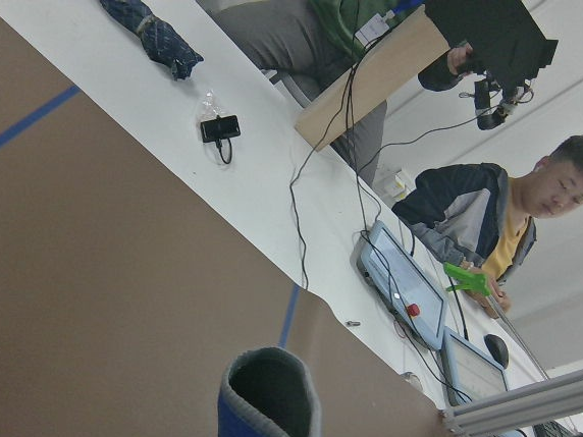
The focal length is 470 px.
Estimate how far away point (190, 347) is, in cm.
52.8
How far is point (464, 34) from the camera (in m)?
1.017
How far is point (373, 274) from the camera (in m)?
1.088
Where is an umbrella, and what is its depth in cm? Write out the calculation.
Position in the image: (164, 46)
Edges: (141, 41), (162, 20)
Apparent size = √((162 − 141)² + (41 − 20)²) = 30 px
True size ≈ 5.6 cm
Depth = focal length × true size / apparent size = 470 × 5.6 / 30 = 87.7 cm
